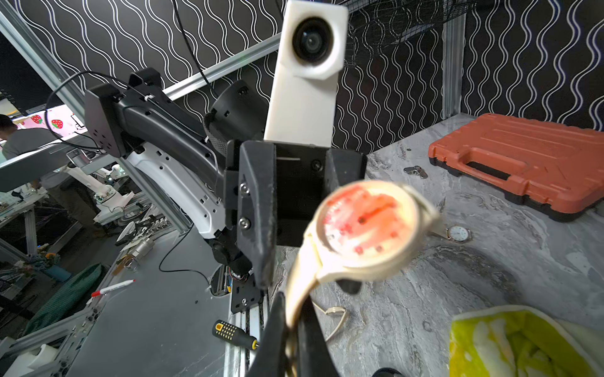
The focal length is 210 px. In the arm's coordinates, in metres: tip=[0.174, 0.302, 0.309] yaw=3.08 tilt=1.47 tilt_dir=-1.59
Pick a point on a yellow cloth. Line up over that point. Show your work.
Yellow cloth: pixel (516, 342)
Going straight down, the gripper lands at: (294, 304)
Gap right in the image ≈ 0.195 m
Gap up in the image ≈ 0.073 m (as if seen from straight overhead; perspective puts the point's pixel below the landing spot)
Image right, in the arm's axes = (cos(yaw), sin(yaw)) = (cos(3.08), sin(3.08)) = (-0.998, 0.062)
Image up, in the arm's axes = (-sin(yaw), cos(yaw)) = (-0.062, -0.998)
Move = gap right × image right + gap up × image up = 0.195 × (-0.998, 0.062) + 0.073 × (-0.062, -0.998) = (-0.199, -0.061) m
Target = tip + move = (0.174, 0.302) + (-0.199, -0.061) = (-0.025, 0.241) m
Length of the move = √((-0.199)² + (-0.061)²) = 0.208 m
Lined up before moving (within 0.02 m)? 0.208 ≥ 0.02, so no
